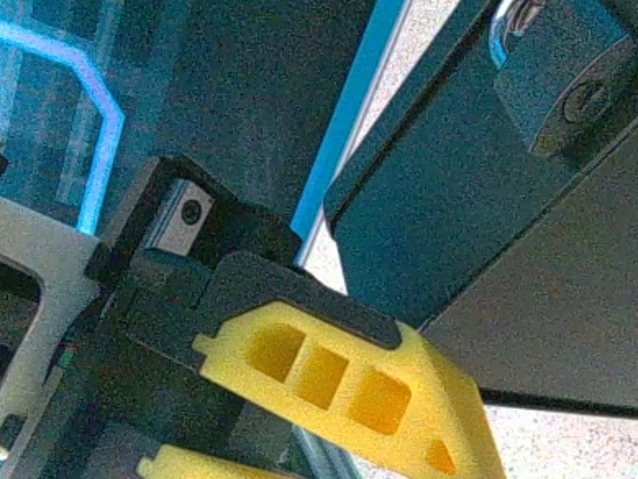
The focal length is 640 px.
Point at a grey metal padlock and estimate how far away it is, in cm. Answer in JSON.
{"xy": [566, 63], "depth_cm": 14.0}
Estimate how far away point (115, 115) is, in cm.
64.2
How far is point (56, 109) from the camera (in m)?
0.619
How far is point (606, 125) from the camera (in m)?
0.146
